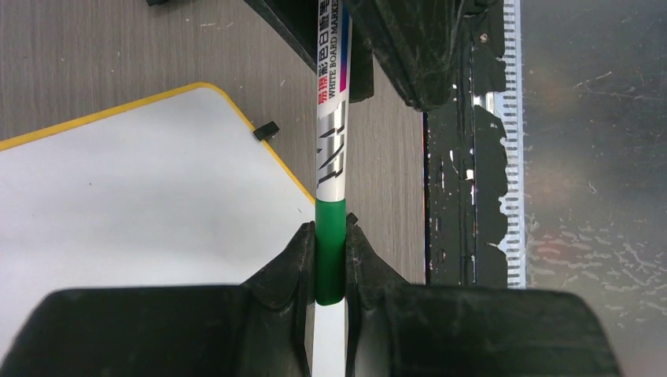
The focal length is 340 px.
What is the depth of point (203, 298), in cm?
3.4
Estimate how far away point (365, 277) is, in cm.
8.5
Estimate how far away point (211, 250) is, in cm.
28.7
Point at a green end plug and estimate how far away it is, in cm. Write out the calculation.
Location: (329, 211)
Opposite edges: (331, 203), (331, 304)
Size in pixels = 304 - 203 = 101 px
Real size ≈ 3.7 cm
Distance = focal length * real size / size in pixels = 340 * 3.7 / 101 = 12.5 cm
